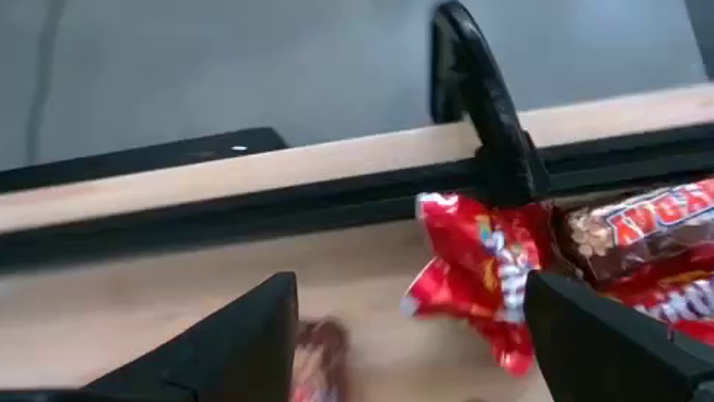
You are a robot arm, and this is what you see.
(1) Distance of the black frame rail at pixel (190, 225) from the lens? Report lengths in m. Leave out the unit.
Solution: 0.229
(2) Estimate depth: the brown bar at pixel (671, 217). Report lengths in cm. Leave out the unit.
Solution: 18.4
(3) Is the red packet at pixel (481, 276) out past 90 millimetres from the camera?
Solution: Yes
